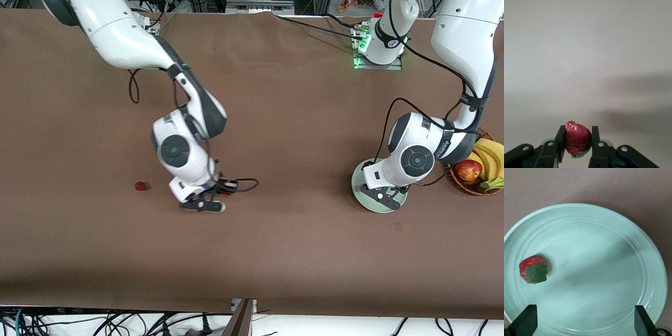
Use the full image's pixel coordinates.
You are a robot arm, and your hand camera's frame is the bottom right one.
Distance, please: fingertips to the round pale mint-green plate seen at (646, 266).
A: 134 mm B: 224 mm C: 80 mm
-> C
